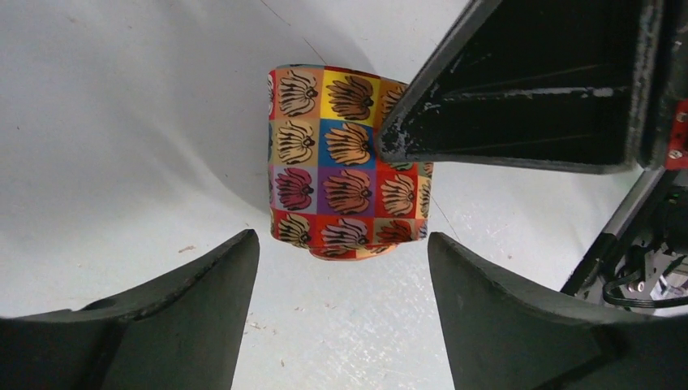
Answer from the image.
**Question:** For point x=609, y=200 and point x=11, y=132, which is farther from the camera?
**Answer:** point x=609, y=200

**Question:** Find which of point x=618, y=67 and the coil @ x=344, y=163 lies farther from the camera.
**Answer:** the coil @ x=344, y=163

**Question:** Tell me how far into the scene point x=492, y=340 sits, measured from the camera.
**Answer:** around 8.4 cm

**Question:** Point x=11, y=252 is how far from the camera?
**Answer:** around 14.2 cm

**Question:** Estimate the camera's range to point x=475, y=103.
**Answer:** around 10.9 cm

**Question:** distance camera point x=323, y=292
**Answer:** around 20.4 cm

